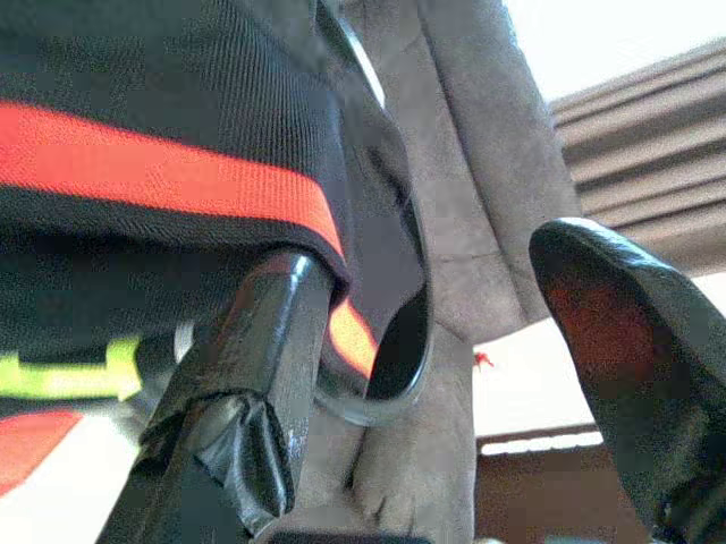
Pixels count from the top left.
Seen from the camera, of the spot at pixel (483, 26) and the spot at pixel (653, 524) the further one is the spot at pixel (483, 26).
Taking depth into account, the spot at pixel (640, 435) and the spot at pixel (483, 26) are 38.7 inches apart.
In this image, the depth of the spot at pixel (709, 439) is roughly 2.4 inches.
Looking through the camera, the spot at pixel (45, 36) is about 3.8 inches away.
